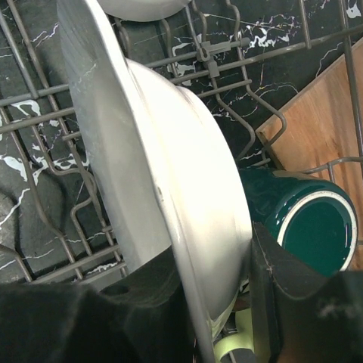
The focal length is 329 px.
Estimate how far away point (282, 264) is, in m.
0.091
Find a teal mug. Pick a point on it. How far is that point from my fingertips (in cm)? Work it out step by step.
Where the fingertips would meet: at (225, 227), depth: about 14.9 cm
Teal mug: at (309, 219), depth: about 21.3 cm
Ahead = object depth - fingertip depth = 21.3 - 14.9 = 6.4 cm
Right of the fingertips: about 5.4 cm
Down from the fingertips: about 0.4 cm
Straight-line distance = sqrt(ahead^2 + right^2 + down^2) = sqrt(6.4^2 + 5.4^2 + 0.4^2) = 8.4 cm
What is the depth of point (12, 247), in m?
0.218
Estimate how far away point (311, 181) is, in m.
0.214
